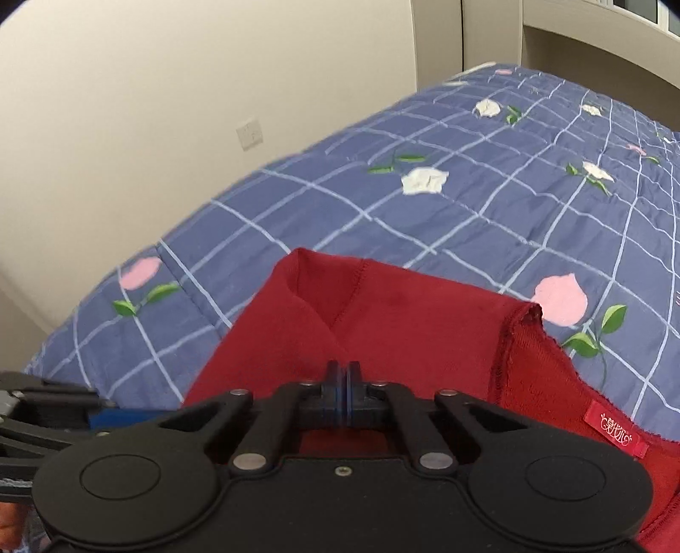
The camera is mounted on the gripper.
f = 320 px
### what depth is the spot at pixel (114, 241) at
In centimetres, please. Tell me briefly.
Around 85 cm.

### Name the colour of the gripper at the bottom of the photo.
The gripper is black.

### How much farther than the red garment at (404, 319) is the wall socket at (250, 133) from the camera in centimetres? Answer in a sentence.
It's 82 cm farther away.

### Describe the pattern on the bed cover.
It has a grid of pale lines with scattered flowers and green leaves.

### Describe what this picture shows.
A black robotic gripper is positioned in front of a red garment lying on a bed with a blue floral checked cover, beside a plain pale wall.

